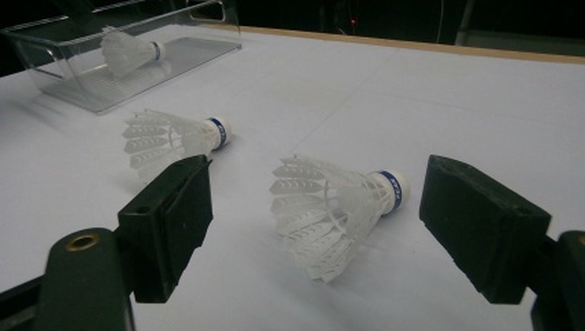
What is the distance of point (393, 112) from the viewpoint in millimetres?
285

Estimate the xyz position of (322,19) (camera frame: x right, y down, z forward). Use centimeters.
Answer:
(14.5, -70.0, 143.8)

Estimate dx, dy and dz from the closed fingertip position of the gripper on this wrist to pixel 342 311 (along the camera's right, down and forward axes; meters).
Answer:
(0.015, 0.063, 0.030)

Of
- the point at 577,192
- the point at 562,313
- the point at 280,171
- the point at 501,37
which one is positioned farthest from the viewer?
the point at 501,37

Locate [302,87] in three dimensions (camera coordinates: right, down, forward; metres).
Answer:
(0.012, -0.089, 0.345)

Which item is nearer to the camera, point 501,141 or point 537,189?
point 537,189

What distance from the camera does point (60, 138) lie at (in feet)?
0.964

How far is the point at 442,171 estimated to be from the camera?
85mm

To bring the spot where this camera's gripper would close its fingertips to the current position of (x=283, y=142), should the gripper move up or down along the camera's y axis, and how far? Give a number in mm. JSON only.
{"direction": "up", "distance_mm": 26}

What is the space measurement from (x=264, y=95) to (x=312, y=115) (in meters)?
0.073

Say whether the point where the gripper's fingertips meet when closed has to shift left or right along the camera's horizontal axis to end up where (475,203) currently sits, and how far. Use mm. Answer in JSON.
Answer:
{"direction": "right", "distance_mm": 36}

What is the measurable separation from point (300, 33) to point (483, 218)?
50.8 centimetres

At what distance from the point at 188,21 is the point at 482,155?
0.362 meters

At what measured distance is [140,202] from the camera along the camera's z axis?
6.9 cm

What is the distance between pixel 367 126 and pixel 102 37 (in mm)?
277

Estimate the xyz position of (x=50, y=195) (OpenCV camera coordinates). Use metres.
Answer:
(-0.185, 0.023, 0.227)

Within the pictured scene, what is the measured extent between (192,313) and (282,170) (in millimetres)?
85

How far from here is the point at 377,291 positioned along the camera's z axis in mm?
149

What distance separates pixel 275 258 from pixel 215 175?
3.55 inches

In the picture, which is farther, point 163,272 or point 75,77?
point 75,77

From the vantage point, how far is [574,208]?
0.180 meters

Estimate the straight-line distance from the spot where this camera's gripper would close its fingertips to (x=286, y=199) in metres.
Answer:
0.067

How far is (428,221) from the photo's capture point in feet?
0.305

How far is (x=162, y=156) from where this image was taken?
228mm

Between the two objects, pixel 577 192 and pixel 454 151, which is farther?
pixel 454 151

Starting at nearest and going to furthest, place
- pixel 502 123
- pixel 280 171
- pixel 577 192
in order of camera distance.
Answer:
pixel 280 171, pixel 577 192, pixel 502 123

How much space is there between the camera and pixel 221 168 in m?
0.237
